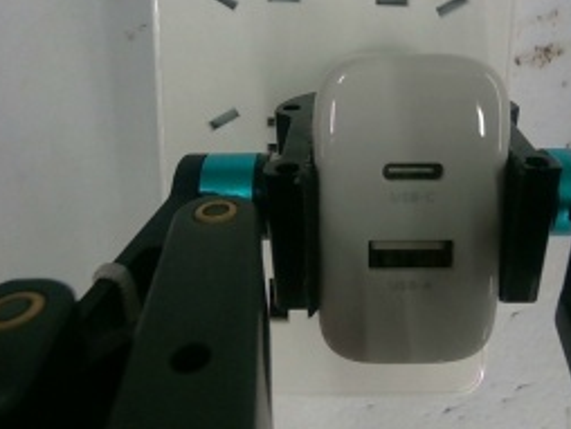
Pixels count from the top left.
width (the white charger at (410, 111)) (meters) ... 0.03
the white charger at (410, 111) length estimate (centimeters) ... 6
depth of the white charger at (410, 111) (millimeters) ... 89
